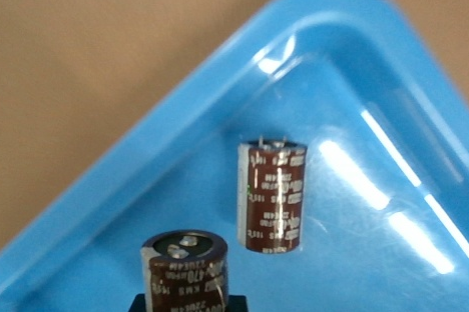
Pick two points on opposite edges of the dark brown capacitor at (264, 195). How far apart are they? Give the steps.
Real size ≈ 2.7 cm
Edges: (238, 195), (301, 196)
Size in the image = √((301 - 238)² + (196 - 195)²) = 63 px
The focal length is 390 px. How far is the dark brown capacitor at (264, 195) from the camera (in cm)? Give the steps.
Depth = focal length × real size / size in the image = 390 × 2.7 / 63 = 16.7 cm
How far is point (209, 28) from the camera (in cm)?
17.2
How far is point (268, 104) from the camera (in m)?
0.180
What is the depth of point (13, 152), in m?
0.190
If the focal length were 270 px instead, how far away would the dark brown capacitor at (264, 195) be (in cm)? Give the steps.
Depth = focal length × real size / size in the image = 270 × 2.7 / 63 = 11.6 cm
